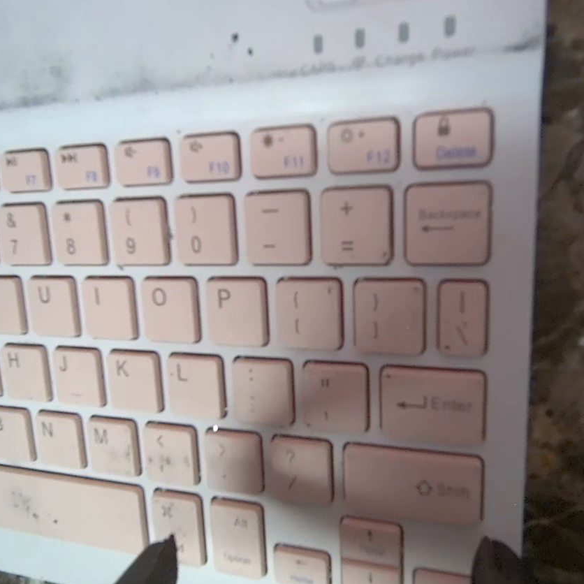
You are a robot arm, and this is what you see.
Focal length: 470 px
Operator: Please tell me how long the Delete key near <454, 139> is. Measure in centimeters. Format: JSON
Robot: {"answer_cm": 1.4}
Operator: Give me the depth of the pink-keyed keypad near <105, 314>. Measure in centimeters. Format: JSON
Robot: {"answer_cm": 11.4}
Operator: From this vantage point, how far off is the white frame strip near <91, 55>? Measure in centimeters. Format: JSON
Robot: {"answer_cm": 10.6}
